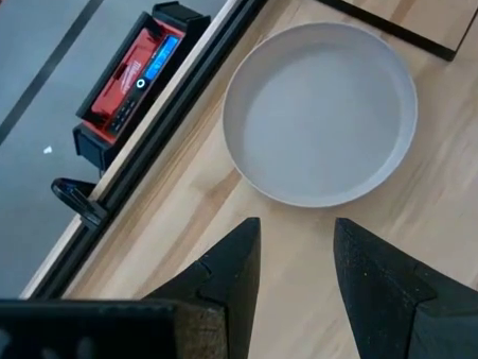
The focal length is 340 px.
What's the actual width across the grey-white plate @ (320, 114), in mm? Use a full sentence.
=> Width-wise, the grey-white plate @ (320, 114) comes in at 191 millimeters.
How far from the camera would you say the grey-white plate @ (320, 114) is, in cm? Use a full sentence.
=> The distance from the camera to the grey-white plate @ (320, 114) is 34.7 centimeters.
